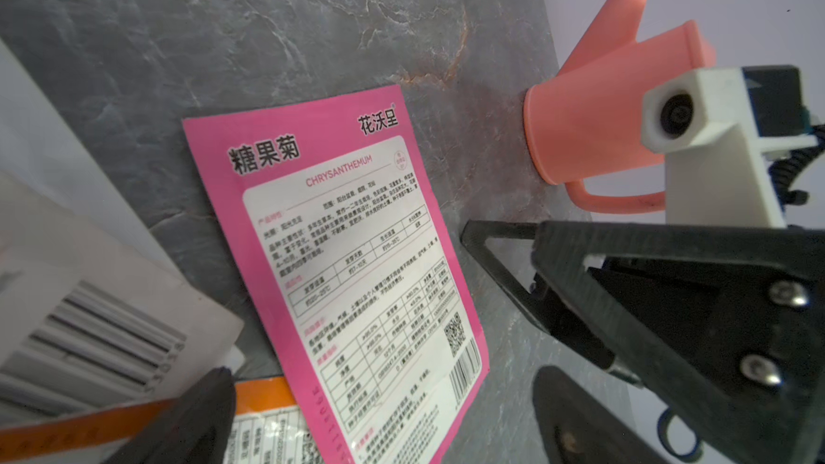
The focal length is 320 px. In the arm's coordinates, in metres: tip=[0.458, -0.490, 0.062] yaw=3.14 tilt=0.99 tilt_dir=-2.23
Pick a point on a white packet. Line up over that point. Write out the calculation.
White packet: pixel (44, 299)
Going straight down, the gripper lands at: (315, 367)
Offset right in the picture ≈ -0.076 m
Offset up in the picture ≈ 0.024 m
Picture right, in the arm's axes = (cos(yaw), sin(yaw)) = (cos(3.14), sin(3.14)) = (-1.000, 0.002)
Picture up, in the arm's axes = (-sin(yaw), cos(yaw)) = (-0.002, -1.000)
Move = offset right · picture right + offset up · picture up = -0.076 · (-1.000, 0.002) + 0.024 · (-0.002, -1.000) = (0.076, -0.024) m
Goal = tip + move = (0.458, -0.490) + (0.076, -0.024) = (0.534, -0.514) m
Distance to move = √(0.076² + (-0.024)²) = 0.080 m
Lined up before moving (within 0.02 m)? 0.080 ≥ 0.02, so no
